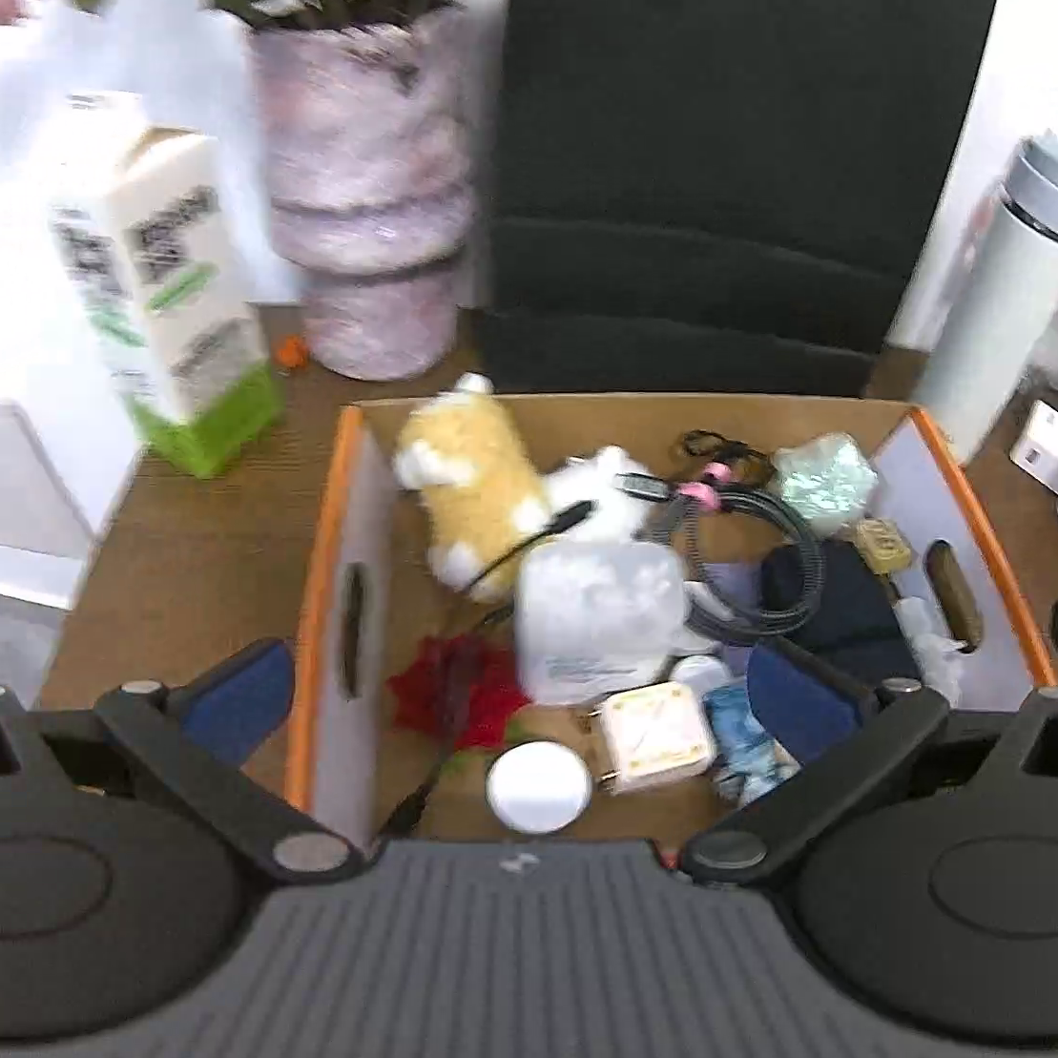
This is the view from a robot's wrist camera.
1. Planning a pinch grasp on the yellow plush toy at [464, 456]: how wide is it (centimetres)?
To grasp the yellow plush toy at [464, 456], the gripper must open about 5.3 cm.
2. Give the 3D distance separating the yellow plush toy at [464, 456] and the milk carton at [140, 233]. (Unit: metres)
Straight-line distance, the yellow plush toy at [464, 456] to the milk carton at [140, 233]: 0.190 m.
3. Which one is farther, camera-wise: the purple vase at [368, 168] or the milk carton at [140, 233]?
Comparing the milk carton at [140, 233] and the purple vase at [368, 168], the more distant object is the purple vase.
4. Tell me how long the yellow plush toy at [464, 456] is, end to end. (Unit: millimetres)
From one end to the other, the yellow plush toy at [464, 456] is roughly 79 mm.
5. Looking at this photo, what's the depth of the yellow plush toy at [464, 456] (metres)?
The camera is separated from the yellow plush toy at [464, 456] by 0.320 m.
